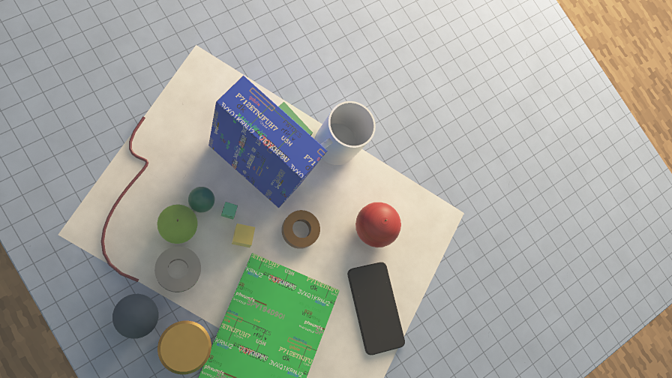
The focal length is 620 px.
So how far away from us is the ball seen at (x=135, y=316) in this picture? 90.7 centimetres.
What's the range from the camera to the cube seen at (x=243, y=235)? 100.9 centimetres.
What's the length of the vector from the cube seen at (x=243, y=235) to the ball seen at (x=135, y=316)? 20.7 centimetres.
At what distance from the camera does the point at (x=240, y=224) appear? 101.2 centimetres.
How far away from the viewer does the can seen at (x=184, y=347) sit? 87.3 centimetres.
